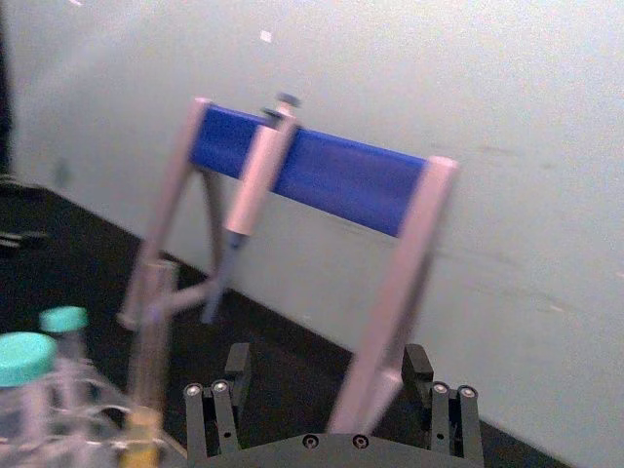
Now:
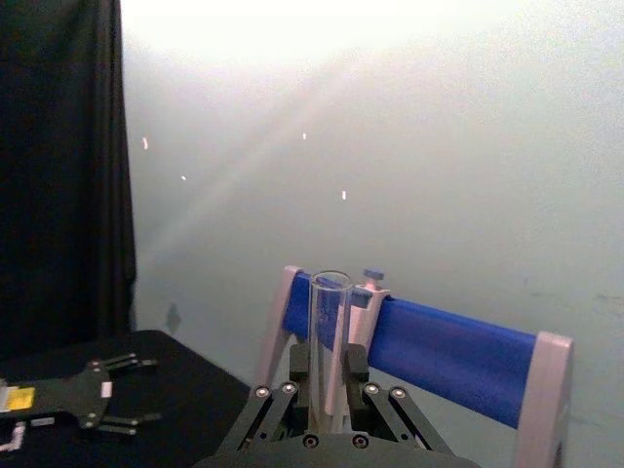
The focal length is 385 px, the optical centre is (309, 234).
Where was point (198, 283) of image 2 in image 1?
[93, 134]
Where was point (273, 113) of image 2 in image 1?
out of view
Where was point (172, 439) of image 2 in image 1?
[61, 278]
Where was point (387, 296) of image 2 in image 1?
[301, 127]
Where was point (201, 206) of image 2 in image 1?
[98, 41]
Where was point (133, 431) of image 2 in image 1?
[16, 245]
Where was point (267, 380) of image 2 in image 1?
[168, 212]
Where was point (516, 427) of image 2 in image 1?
[397, 236]
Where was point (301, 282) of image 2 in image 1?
[212, 114]
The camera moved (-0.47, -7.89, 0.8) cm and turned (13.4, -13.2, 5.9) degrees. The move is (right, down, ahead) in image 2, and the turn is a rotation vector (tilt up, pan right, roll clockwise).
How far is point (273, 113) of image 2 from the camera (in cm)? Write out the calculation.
Same point in image 1: out of view, so can't triangulate
Estimated depth ≈ 62.0 cm
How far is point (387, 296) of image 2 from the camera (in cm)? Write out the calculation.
Same point in image 1: (301, 127)
Lens distortion: small
Corrected for the turn = (301, 127) rotated by (-13.4, 13.2, -5.9) degrees = (384, 216)
Parallax in y = 216 − 296 = -80 px
Pixels from centre = 216 − 234 = -18 px
Depth = (focal length × move down − pixels from centre × move ahead) ÷ parallax = (385 × (-7.89) − (-18) × 0.8) ÷ (-80) = (-3037.65 − (-14.4)) ÷ (-80) = -3023.25 ÷ (-80) = 37.8 cm
